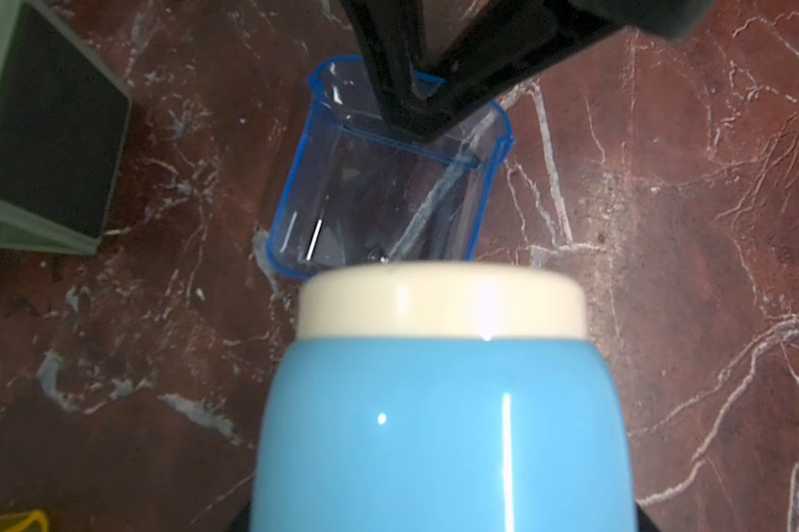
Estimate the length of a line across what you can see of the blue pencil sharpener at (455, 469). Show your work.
Real size ≈ 5.0 cm
Edges: (256, 469), (630, 469)
Size in pixels = 630 - 256 = 374 px
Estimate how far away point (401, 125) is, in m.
0.144
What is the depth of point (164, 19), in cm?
16.7
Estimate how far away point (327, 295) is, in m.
0.070
